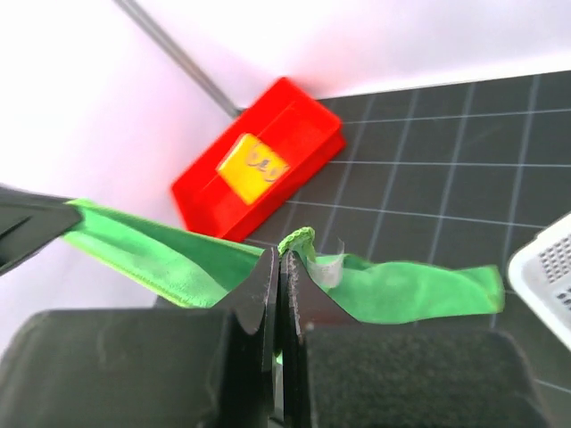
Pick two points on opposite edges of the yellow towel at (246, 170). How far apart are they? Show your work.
True size ≈ 14.4 cm
Edge pixels: (230, 187), (269, 148)
Apparent size = √((269 − 230)² + (187 − 148)²) = 55 px
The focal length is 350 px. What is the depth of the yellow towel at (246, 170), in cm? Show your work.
Distance = focal length × true size / apparent size = 350 × 14.4 / 55 = 91.6 cm
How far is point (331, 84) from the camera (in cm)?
87.6
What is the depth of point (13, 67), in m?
0.685
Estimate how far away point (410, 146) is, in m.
0.706
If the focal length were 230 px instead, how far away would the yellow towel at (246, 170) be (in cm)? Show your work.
Distance = focal length × true size / apparent size = 230 × 14.4 / 55 = 60.2 cm
